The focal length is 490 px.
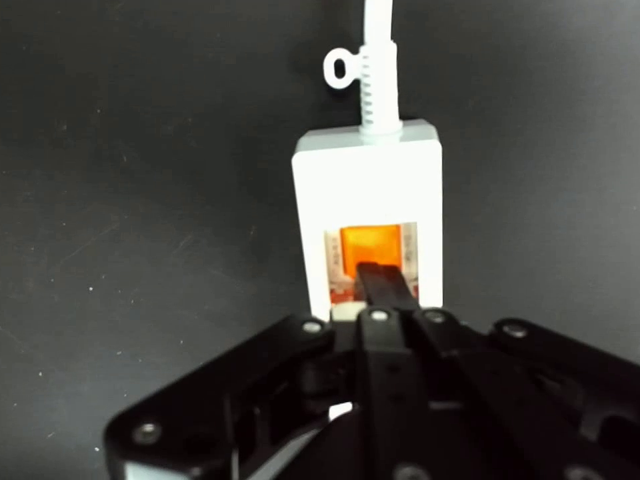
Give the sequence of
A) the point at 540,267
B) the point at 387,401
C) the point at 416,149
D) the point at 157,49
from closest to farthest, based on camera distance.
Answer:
the point at 387,401
the point at 416,149
the point at 157,49
the point at 540,267

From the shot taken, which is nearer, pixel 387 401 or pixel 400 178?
pixel 387 401

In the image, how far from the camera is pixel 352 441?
0.086 meters

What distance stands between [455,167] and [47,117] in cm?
17.6

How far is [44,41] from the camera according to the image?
0.637 feet

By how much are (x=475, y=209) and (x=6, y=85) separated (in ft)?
0.677

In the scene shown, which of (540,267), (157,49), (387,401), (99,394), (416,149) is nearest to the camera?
(387,401)

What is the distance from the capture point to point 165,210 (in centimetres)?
22.2

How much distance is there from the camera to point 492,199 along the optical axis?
20.6 centimetres

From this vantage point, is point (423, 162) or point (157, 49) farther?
point (157, 49)

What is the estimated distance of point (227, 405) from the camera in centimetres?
9.2

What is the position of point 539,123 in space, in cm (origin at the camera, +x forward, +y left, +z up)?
(19.2, -8.4, 4.4)

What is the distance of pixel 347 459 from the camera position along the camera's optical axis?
8.3 cm

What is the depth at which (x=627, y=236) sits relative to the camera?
0.208 meters

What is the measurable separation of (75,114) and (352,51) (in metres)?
0.121

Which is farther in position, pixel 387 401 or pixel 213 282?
pixel 213 282

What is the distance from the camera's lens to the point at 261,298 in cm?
23.7

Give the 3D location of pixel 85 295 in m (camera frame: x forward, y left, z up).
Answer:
(0.246, 0.121, -0.029)

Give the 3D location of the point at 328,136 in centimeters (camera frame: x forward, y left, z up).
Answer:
(18.6, -0.3, 3.9)

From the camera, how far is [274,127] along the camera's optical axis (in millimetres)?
201

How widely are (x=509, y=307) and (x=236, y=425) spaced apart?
167 mm

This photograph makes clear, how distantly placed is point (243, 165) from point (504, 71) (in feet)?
0.355

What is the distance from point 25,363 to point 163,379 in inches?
3.23
